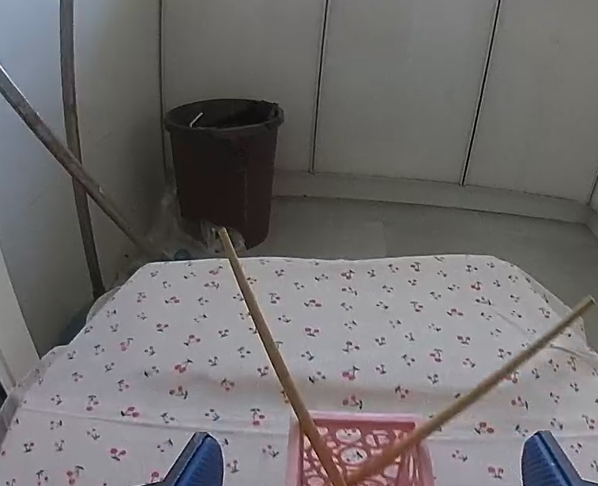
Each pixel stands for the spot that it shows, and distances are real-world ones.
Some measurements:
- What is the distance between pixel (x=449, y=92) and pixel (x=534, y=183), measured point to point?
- It's about 36.6 centimeters.
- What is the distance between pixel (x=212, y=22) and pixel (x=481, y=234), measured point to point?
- It's about 86.5 centimeters.
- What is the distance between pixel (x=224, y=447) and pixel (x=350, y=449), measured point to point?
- It's about 12.5 centimeters.
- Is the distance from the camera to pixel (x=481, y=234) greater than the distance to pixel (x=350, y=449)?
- Yes.
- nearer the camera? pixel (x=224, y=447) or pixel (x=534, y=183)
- Pixel (x=224, y=447), it seems.
